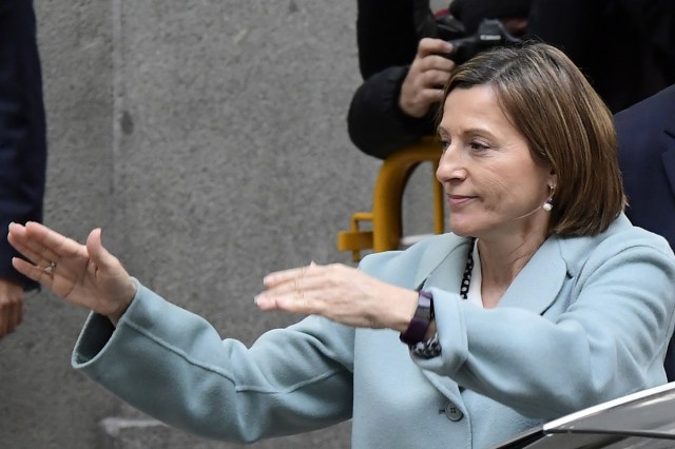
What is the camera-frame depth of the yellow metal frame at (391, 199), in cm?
852.3
